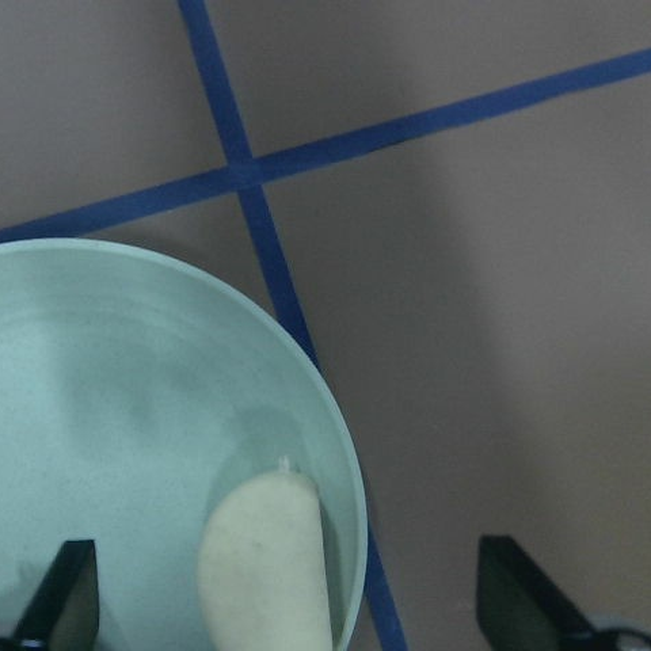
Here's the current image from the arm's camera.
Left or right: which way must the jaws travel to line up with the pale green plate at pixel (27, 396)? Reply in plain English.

To center on the pale green plate, the arm must translate left.

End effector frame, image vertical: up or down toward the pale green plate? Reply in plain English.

In the wrist camera image, pointing straight at the pale green plate requires the gripper to move up.

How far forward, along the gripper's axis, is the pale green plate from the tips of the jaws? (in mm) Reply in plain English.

The gripper's remaining advance to be level with the pale green plate is 64 millimetres.

